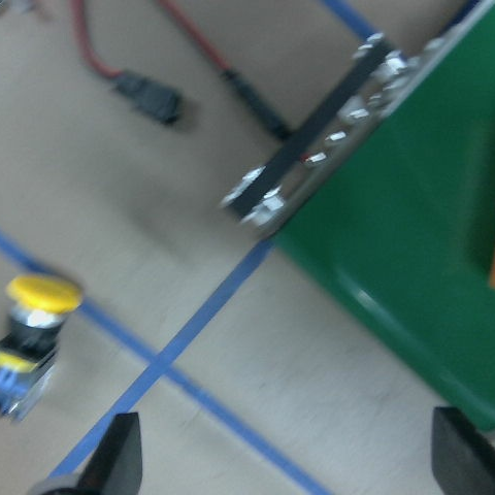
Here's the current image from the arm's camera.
Side offset from my fingertips to the smooth yellow-capped button seen at (51, 294), in centimetres?

left 12.5

Robot, how far up or down in your own frame do you need to shift to line up with the smooth yellow-capped button seen at (51, 294), in centimetres?

up 1.9

if the hand moves 28 cm straight ahead, does it still fall short of the smooth yellow-capped button seen at (51, 294)
Write 1 for yes and 0 for no.

0

